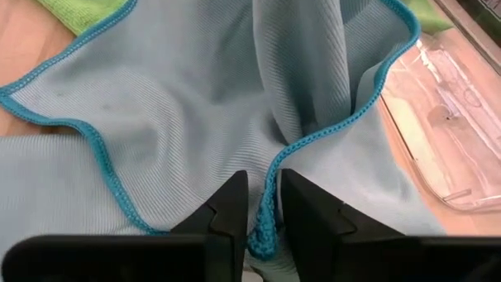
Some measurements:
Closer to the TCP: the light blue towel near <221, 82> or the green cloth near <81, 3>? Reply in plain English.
closer: the light blue towel
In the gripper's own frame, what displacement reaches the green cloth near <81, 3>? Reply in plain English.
You'd move 0.123 m to the left, 0.077 m up and 0.115 m forward.
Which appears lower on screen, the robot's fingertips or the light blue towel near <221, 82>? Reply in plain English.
In the camera image, the robot's fingertips appear lower than the light blue towel near <221, 82>.
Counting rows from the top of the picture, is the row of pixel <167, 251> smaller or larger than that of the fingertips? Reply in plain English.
The row number is larger for pixel <167, 251>.
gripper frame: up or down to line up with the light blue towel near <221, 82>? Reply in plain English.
Go up.
